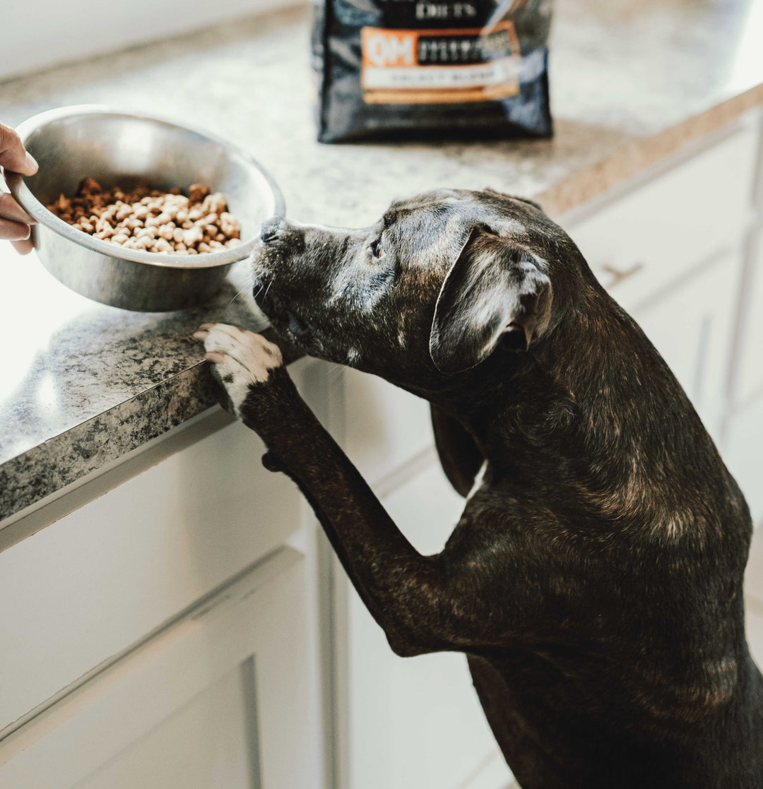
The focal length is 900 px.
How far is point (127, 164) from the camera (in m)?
1.047
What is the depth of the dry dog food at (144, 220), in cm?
103.8
